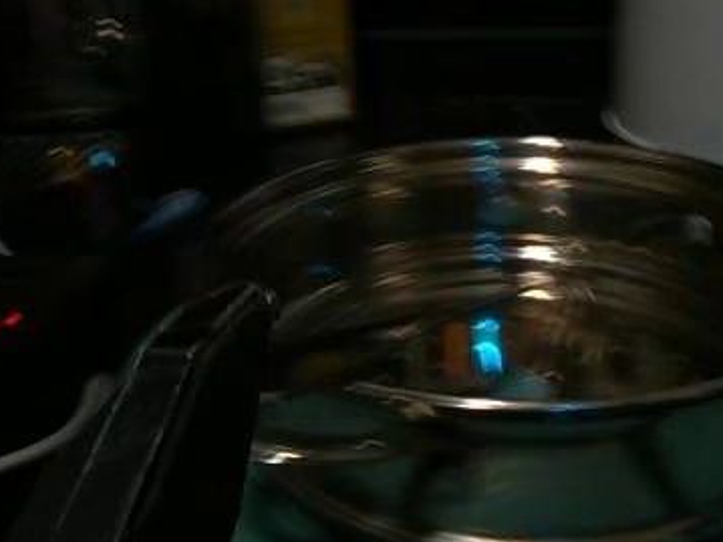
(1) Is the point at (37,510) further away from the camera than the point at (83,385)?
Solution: No
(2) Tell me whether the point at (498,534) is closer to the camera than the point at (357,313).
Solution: Yes
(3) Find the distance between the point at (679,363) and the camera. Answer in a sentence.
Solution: The camera's distance to the point at (679,363) comes out to 23.0 centimeters.
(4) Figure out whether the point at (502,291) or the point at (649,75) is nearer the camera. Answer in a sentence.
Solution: Looking at the point at (649,75) and the point at (502,291), the camera sits closer to the point at (502,291).
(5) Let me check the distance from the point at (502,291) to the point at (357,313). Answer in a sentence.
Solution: The vector from the point at (502,291) to the point at (357,313) has a length of 4.9 centimeters.
